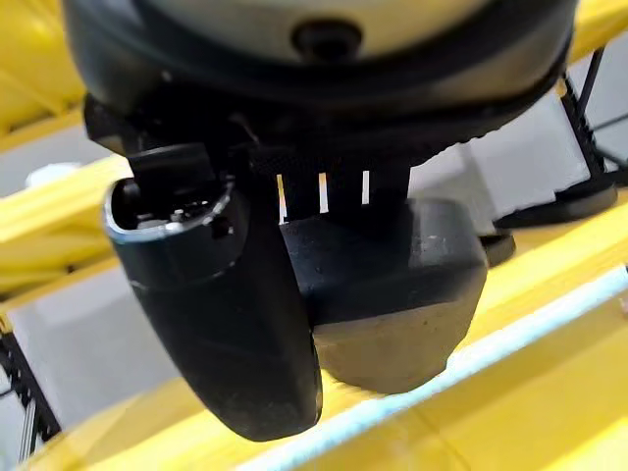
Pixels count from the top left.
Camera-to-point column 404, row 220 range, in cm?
9.0 centimeters
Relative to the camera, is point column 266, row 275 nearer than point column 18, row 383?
yes
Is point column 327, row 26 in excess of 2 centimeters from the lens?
yes
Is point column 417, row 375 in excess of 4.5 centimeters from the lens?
yes
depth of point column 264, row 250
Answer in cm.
6.2 centimeters
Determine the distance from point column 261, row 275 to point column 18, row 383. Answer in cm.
96.8 centimeters
